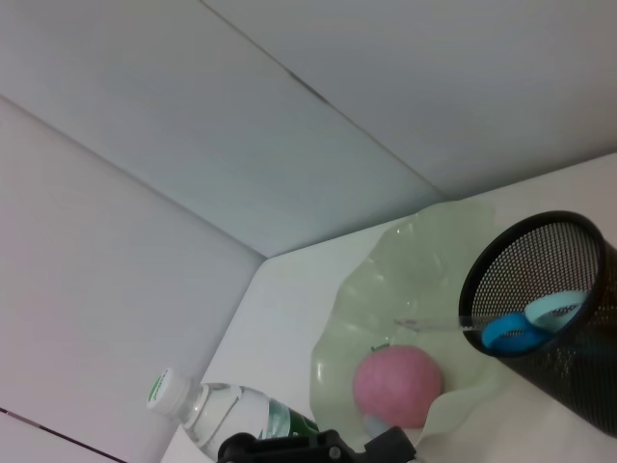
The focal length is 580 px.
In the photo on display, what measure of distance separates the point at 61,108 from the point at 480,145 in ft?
1.77

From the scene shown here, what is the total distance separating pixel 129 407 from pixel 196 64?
1.651ft

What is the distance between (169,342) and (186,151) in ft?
0.98

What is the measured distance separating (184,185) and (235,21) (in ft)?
1.15

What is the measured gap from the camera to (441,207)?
47.9 cm

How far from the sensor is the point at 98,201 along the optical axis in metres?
0.83

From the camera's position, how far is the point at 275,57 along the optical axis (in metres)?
0.53

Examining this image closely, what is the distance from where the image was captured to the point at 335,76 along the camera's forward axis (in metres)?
0.52

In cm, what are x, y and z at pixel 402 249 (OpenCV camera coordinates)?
(7.8, 1.4, 52.0)

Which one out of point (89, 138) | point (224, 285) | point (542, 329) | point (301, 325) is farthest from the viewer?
point (224, 285)

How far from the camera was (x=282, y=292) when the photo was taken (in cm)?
80.4

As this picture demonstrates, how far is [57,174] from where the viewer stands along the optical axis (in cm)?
81.3

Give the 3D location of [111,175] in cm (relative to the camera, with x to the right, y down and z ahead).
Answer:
(-29.4, -8.4, 84.7)

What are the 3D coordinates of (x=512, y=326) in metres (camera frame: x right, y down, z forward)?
(0.089, 0.042, 0.265)

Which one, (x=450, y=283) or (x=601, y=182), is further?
(x=450, y=283)

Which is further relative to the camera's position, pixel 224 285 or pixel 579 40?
pixel 224 285

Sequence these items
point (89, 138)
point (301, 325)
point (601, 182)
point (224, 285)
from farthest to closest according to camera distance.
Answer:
point (224, 285)
point (89, 138)
point (301, 325)
point (601, 182)

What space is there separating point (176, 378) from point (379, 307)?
0.20m

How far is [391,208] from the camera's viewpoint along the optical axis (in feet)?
2.19

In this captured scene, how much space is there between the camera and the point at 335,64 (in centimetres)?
50.5

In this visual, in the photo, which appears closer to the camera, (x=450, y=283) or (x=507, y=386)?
(x=507, y=386)

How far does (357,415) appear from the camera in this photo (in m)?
0.46

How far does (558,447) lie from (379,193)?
0.36 metres
